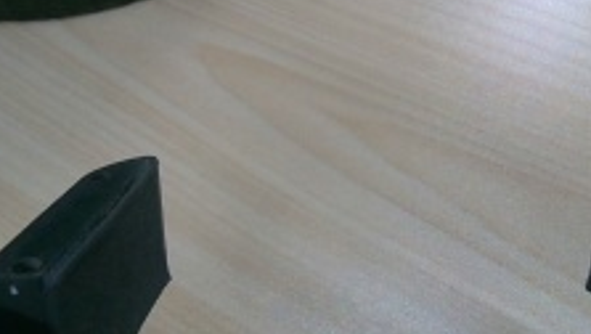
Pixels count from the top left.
### Is the spot at [462, 104] located more distant from the camera compared to the spot at [541, 253]?
yes

### Depth of the spot at [147, 133] from the viewer?
16.4 centimetres

### Does the spot at [234, 149] fall at a range of less than 12 centimetres from the camera?
no

### camera to the spot at [96, 115] distance pls
16.9 centimetres

### How far away does the spot at [152, 78] sit from the point where this was shot?
17.5 centimetres

### Is the spot at [388, 27] more distant from the camera than 30 centimetres?
no

### How far is the spot at [462, 104] to the spot at [96, 115]?
10.5 centimetres

